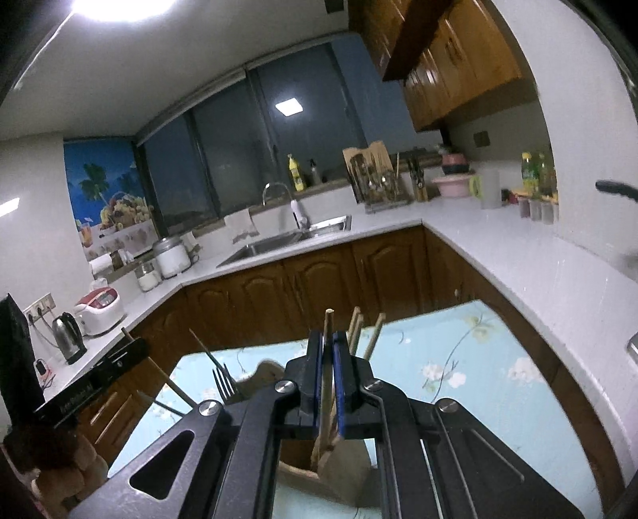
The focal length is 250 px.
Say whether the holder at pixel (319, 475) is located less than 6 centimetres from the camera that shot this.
no
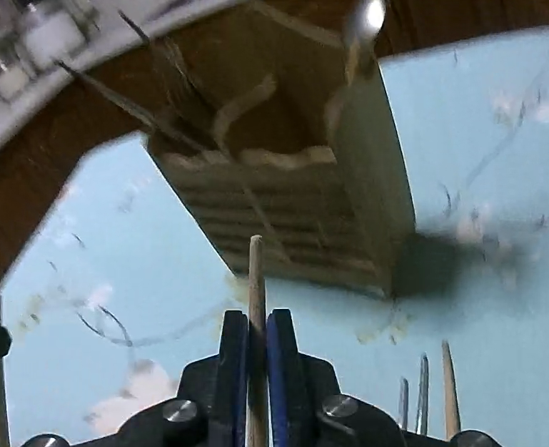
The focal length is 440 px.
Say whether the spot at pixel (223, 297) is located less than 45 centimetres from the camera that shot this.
yes
